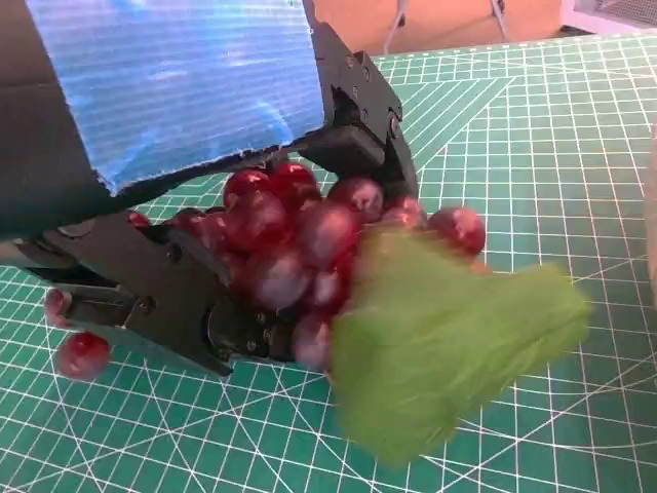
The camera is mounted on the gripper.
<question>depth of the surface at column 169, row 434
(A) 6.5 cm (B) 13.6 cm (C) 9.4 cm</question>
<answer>(B)</answer>
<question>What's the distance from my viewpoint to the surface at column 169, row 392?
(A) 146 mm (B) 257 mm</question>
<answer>(A)</answer>
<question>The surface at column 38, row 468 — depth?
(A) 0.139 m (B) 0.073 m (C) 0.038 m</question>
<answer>(A)</answer>
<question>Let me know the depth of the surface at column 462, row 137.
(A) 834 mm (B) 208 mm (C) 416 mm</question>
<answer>(B)</answer>
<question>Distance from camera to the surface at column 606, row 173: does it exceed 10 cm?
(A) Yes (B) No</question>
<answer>(A)</answer>
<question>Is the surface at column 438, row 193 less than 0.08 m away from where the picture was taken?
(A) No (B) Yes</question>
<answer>(A)</answer>
